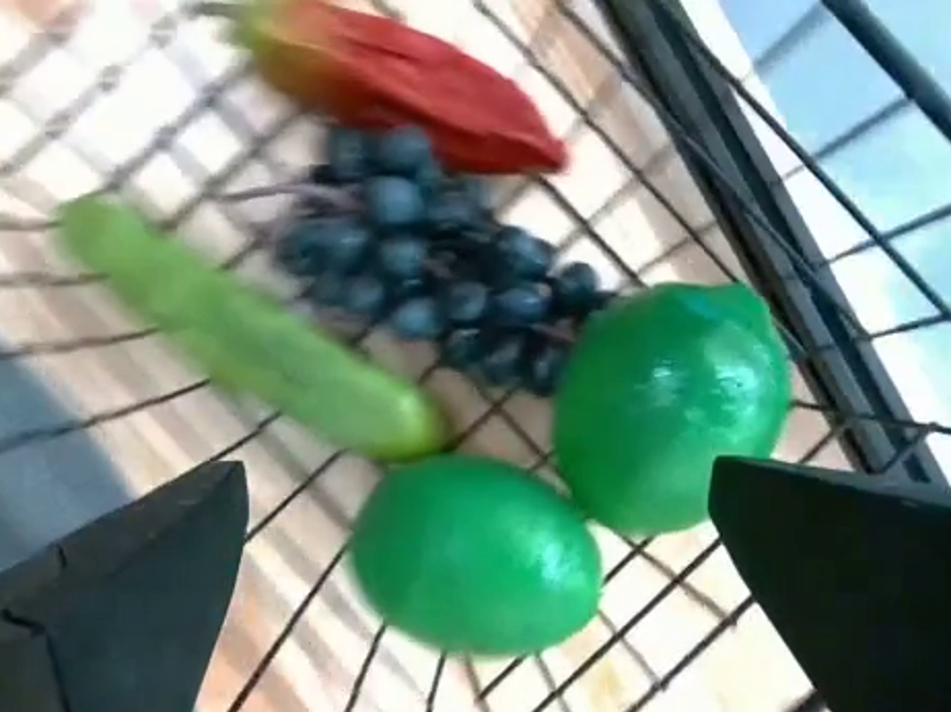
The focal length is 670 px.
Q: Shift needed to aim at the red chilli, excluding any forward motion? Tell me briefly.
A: Just 1.2 centimetres left and 6.4 centimetres up.
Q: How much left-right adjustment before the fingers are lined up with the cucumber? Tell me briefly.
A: Probably 6.8 centimetres left.
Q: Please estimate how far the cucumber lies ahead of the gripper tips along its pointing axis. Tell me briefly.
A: Around 12.0 centimetres forward.
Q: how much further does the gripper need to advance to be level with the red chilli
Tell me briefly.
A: Roughly 14.7 centimetres ahead of the tips.
